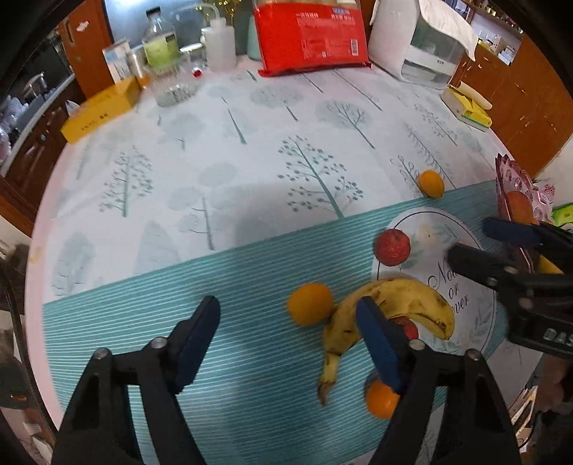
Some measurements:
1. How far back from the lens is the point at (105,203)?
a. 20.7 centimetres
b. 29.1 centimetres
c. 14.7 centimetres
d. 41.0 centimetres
a.
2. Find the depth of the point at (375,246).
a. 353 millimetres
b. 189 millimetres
b.
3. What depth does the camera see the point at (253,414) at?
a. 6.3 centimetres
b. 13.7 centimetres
b.
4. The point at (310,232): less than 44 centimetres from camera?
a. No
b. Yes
b.
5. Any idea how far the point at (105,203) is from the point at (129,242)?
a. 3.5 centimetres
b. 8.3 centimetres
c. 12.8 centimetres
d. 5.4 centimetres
b.
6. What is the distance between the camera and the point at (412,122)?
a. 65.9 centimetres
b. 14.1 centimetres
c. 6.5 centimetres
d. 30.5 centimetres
d.
